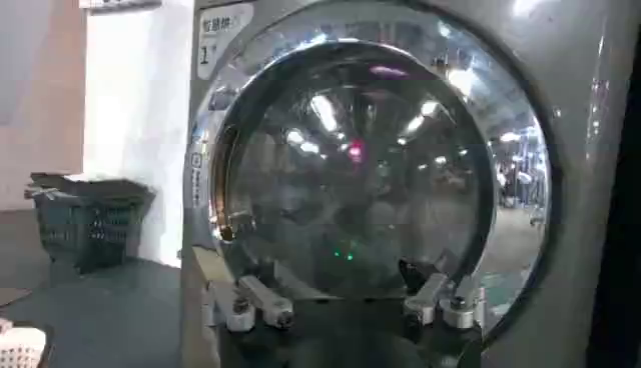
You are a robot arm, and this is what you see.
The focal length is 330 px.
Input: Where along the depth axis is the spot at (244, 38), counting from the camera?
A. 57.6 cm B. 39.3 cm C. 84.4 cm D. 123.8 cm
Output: A. 57.6 cm
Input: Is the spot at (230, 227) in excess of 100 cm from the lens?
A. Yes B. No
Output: B. No
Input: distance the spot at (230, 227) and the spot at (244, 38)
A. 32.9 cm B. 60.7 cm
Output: A. 32.9 cm
